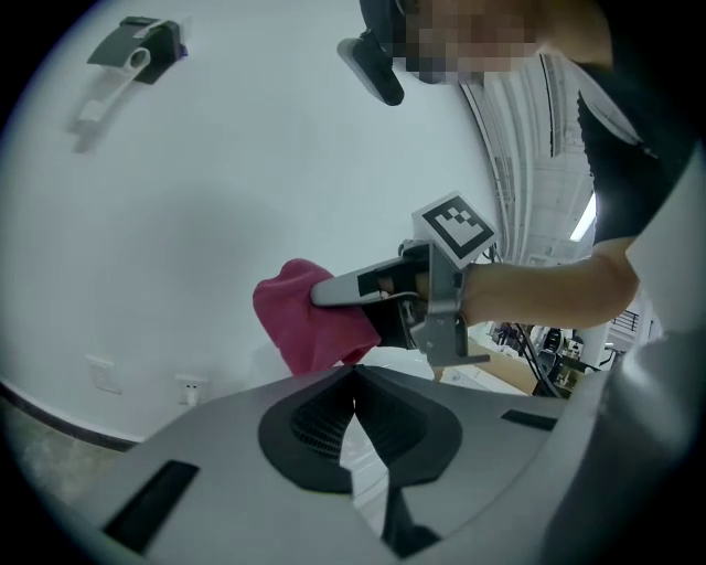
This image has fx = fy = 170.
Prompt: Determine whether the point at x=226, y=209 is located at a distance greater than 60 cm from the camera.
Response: no

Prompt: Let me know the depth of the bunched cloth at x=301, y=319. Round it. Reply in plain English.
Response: Around 17 cm.

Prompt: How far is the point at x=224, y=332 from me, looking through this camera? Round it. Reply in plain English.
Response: It's 32 cm away.

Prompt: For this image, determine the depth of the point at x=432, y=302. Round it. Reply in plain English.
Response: Around 13 cm.

